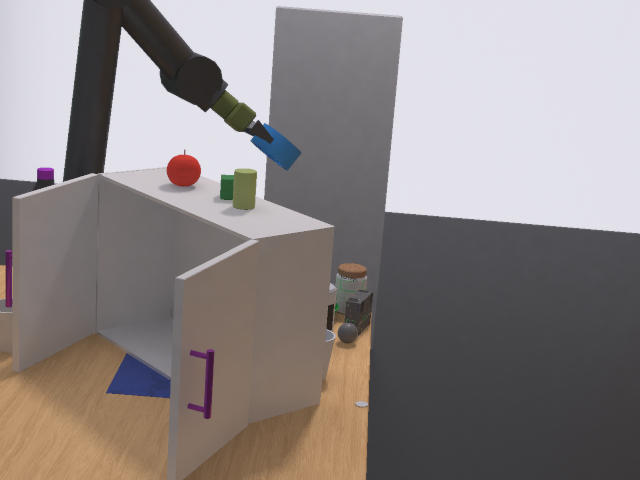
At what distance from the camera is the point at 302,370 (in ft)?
6.071

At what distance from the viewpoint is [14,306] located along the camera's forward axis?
189.3cm

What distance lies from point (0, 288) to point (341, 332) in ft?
2.399

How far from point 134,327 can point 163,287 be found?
0.100m

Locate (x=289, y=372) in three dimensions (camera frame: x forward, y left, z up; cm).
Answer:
(183.2, 5.0, -21.6)

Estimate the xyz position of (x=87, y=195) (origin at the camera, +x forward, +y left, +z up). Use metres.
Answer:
(2.022, 0.419, 0.080)

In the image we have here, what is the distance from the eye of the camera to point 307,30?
163.72 inches

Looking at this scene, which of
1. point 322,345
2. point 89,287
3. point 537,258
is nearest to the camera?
point 322,345

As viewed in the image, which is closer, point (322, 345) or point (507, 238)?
point (322, 345)

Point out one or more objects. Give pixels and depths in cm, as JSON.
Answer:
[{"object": "cylinder", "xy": [244, 188], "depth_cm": 186.4}]

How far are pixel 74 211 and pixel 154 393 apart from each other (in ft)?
1.188

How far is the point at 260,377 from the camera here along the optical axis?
1.793 meters

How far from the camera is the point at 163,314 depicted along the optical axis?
221.8 cm

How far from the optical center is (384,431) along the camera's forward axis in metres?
3.774

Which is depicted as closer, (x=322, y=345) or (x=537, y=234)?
(x=322, y=345)

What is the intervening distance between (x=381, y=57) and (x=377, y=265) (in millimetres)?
808

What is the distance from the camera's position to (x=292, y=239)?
5.778 ft

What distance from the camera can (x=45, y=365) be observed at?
196.7 centimetres
